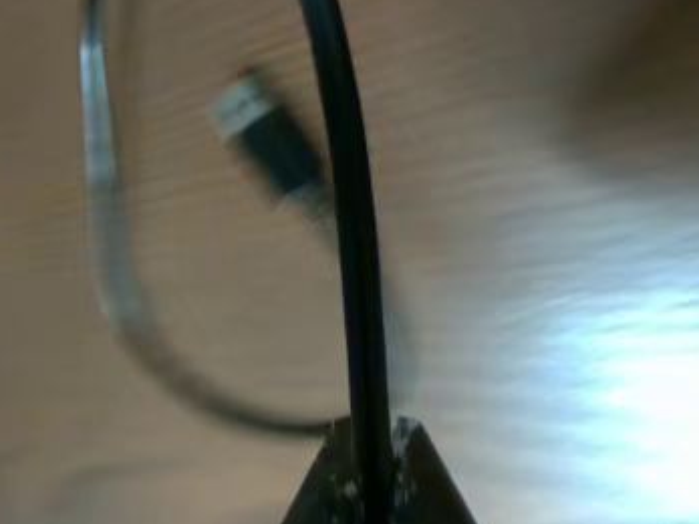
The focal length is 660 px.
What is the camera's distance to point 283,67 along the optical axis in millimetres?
169

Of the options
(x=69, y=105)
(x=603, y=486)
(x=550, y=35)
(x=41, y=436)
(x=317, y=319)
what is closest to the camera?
(x=550, y=35)

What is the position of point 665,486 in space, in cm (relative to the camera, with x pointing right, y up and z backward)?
(7.1, -5.1, -14.6)

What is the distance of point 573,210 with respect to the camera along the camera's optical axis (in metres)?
0.140

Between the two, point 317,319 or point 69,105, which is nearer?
point 317,319

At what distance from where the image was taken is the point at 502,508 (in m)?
0.172

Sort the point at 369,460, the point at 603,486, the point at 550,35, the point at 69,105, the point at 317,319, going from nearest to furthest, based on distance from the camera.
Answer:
the point at 369,460
the point at 550,35
the point at 603,486
the point at 317,319
the point at 69,105

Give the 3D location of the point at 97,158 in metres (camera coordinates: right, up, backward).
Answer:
(-0.084, 0.035, -0.219)

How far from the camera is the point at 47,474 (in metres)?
0.301

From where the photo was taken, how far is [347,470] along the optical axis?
3.08 inches

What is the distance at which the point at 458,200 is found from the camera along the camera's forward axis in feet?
0.503

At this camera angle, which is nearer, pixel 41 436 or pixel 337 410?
pixel 337 410

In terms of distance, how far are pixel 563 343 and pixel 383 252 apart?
0.162ft

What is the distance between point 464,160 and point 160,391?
0.147 m

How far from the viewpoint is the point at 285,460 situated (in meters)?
0.212

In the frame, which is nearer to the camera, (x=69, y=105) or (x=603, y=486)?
(x=603, y=486)

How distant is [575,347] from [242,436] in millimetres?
119

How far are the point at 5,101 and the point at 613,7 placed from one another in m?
0.210

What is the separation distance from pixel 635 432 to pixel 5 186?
9.23 inches

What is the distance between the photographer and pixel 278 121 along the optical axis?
6.78 inches

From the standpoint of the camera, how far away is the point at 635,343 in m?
0.141

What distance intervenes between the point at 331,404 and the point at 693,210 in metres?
0.112

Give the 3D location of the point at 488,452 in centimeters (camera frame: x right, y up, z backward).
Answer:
(3.6, -4.9, -16.9)
